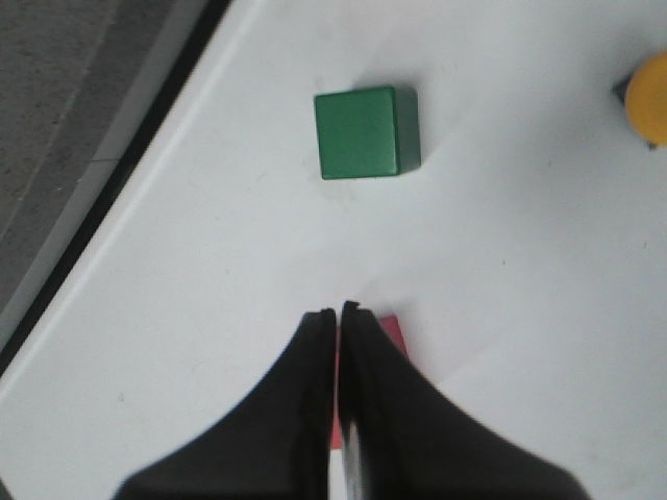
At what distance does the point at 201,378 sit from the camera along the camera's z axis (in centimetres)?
44.1

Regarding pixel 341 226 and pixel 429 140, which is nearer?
pixel 429 140

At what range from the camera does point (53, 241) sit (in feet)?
1.416

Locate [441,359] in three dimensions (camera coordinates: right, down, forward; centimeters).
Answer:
(7.2, 8.9, 34.5)

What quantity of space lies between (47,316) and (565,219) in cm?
47.8

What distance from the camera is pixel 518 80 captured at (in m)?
0.294

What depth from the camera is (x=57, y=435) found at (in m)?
0.539

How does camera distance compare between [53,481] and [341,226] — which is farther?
[53,481]

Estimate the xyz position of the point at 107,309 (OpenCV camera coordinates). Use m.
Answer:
(-0.208, 0.076, 0.474)

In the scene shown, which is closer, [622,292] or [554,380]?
[622,292]

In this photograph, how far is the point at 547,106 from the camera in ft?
0.952

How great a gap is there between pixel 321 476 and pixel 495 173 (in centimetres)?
26.2

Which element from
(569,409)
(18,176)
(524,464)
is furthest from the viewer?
(18,176)

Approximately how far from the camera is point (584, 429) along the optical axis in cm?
31.4

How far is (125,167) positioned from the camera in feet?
1.412

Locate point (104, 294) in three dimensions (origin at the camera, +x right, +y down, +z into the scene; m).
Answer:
(-0.210, 0.062, 0.471)

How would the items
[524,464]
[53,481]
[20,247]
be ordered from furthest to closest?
1. [53,481]
2. [20,247]
3. [524,464]

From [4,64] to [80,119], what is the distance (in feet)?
0.201

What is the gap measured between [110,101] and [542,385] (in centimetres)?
32.9

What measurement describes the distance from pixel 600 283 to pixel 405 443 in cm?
27.0

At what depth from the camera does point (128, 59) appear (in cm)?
31.8

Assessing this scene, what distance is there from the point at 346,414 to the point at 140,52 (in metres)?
0.292

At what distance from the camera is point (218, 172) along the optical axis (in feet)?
1.290
